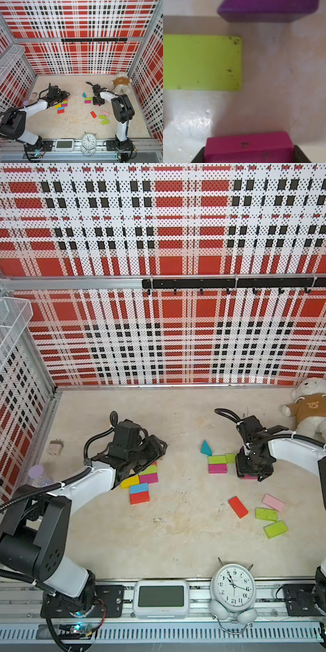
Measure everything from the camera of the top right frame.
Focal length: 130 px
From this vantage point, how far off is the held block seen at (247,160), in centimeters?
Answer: 8.4cm, roughly.
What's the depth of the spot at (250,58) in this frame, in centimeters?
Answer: 8.7cm.
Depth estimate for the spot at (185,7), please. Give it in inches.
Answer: The depth is 3.1in.
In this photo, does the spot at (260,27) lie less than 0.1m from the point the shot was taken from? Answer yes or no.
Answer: yes
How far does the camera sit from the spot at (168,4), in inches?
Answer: It's roughly 3.1in from the lens.
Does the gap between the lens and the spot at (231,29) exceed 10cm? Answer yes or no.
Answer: no
